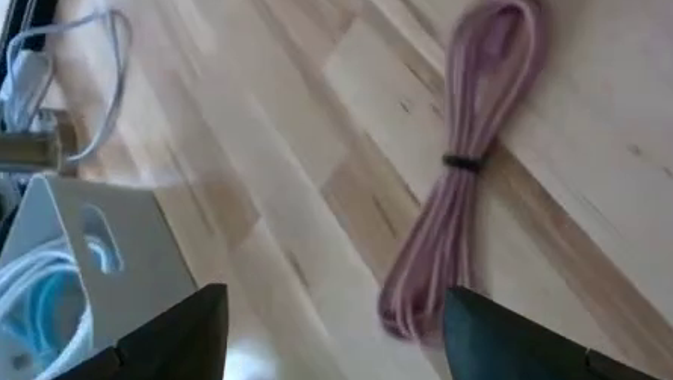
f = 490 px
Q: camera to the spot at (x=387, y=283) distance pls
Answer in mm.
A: 231mm.
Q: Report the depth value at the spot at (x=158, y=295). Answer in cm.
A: 32cm.
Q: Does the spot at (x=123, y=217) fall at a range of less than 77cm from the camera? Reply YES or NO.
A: YES.
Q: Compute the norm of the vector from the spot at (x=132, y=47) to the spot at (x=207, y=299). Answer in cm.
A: 38cm.
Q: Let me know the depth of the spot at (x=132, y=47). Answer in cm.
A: 41cm.
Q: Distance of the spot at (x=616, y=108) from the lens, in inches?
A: 7in.
